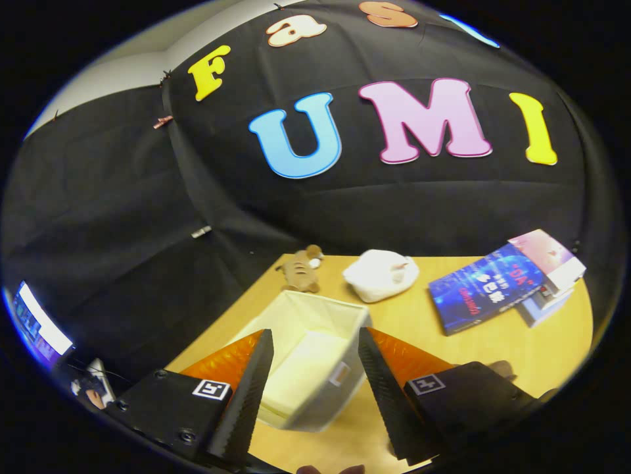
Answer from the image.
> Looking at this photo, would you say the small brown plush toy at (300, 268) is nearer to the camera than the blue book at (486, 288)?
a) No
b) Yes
a) No
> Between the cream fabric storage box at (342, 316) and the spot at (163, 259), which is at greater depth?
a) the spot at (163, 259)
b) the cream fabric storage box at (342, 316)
a) the spot at (163, 259)
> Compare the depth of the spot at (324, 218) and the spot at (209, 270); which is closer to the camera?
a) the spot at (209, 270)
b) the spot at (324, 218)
b) the spot at (324, 218)
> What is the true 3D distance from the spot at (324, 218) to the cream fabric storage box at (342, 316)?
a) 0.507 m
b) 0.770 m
a) 0.507 m
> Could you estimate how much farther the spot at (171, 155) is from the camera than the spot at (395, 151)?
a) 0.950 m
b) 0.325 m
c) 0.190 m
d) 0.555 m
b) 0.325 m
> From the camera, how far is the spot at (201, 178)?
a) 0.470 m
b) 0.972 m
b) 0.972 m
